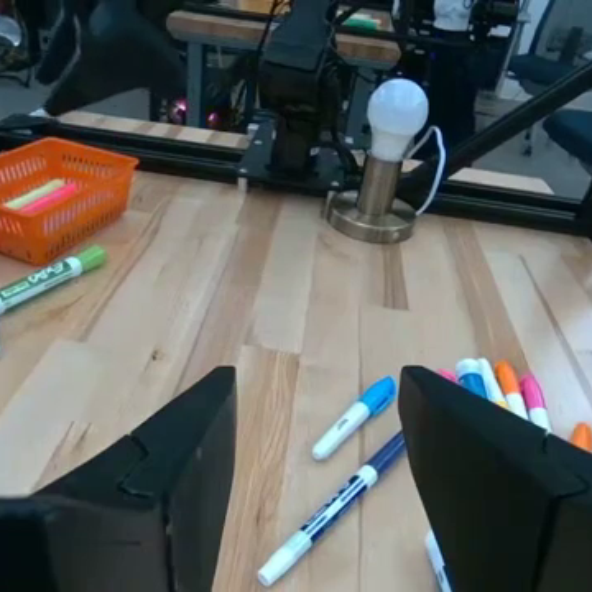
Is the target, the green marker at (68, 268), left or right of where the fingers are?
left
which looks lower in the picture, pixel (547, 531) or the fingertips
pixel (547, 531)
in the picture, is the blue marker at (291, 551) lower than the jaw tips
yes
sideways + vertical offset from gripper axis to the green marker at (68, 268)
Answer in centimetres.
18.0 to the left, 6.8 down
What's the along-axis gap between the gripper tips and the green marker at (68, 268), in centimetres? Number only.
32.0
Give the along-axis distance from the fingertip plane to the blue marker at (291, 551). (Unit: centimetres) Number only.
10.6
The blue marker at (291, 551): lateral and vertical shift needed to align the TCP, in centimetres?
0.2 to the left, 14.9 down
